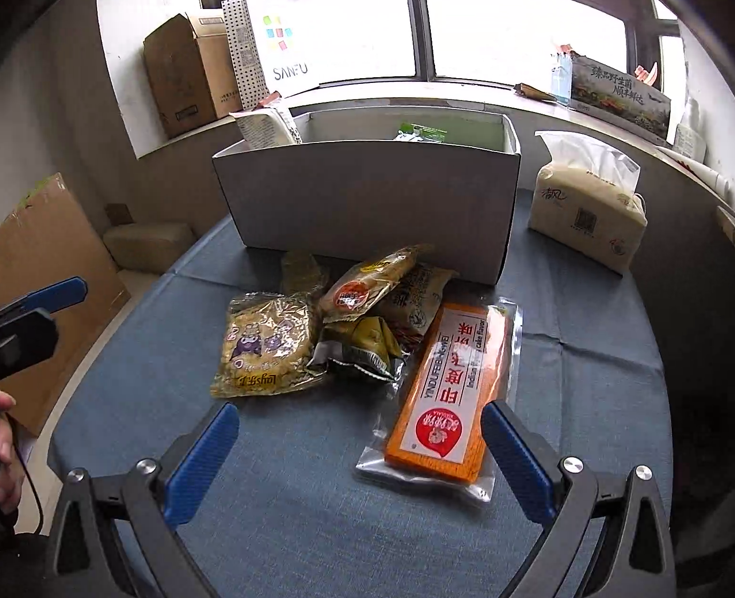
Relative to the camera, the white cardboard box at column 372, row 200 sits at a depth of 9.0 inches.
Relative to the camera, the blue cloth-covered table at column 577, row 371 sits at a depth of 6.8 inches.
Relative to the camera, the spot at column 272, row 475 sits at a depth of 5.9 inches.
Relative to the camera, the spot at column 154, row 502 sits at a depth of 1.7 inches.
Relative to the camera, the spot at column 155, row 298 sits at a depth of 11.4 inches.
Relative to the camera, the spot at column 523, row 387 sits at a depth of 6.7 inches.
